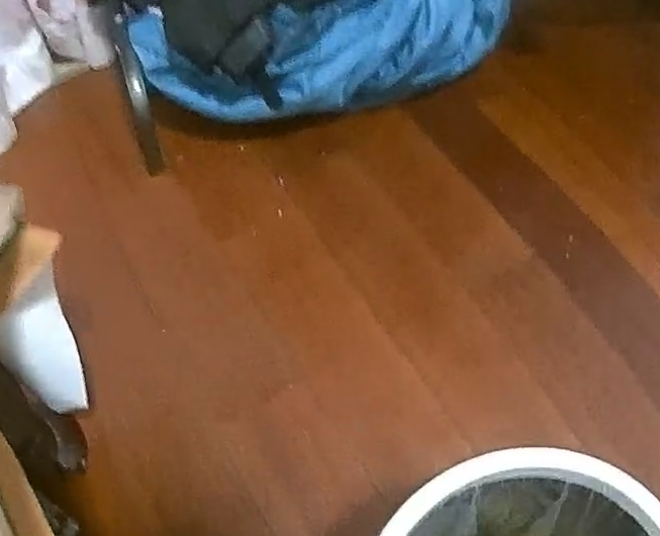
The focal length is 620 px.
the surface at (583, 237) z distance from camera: 0.86 m
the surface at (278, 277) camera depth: 0.82 m
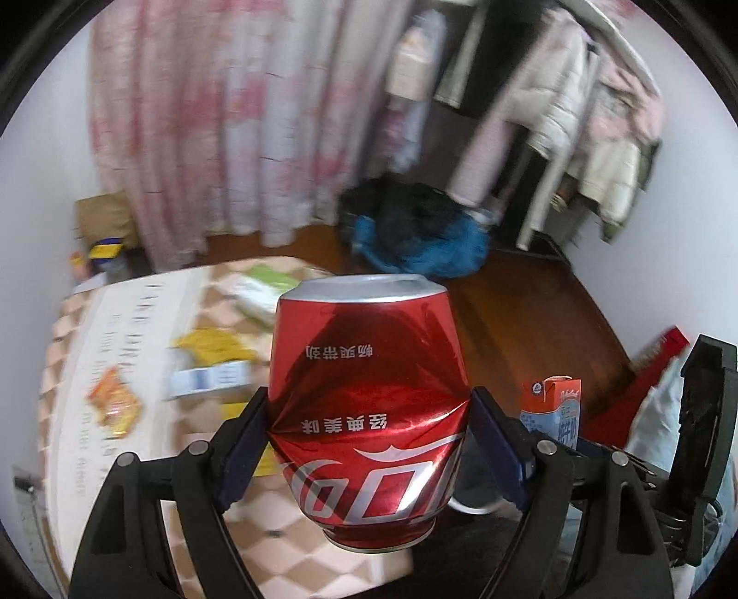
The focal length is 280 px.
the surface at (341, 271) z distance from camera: 1.15 m
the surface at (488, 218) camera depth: 1.12 m
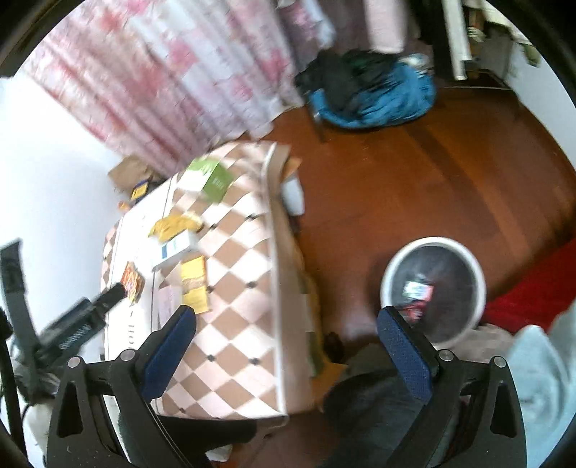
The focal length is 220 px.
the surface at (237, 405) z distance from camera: 0.28 m
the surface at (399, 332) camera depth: 0.08 m
